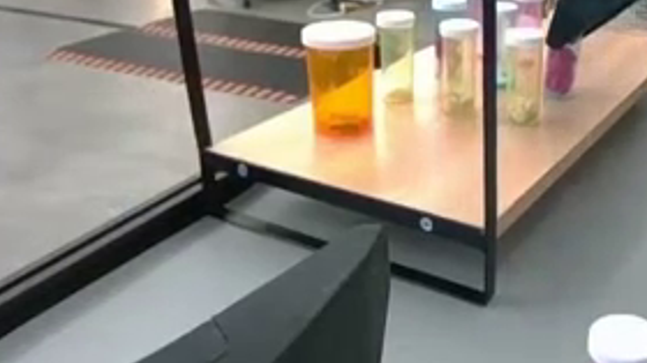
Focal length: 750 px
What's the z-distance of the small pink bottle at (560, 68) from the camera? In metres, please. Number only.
0.520
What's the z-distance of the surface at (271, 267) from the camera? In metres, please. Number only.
0.451
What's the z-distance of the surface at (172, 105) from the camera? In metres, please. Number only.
2.651
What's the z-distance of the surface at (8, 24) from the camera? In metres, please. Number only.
3.602
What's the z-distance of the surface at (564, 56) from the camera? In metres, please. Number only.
0.516
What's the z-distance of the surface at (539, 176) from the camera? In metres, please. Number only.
0.419
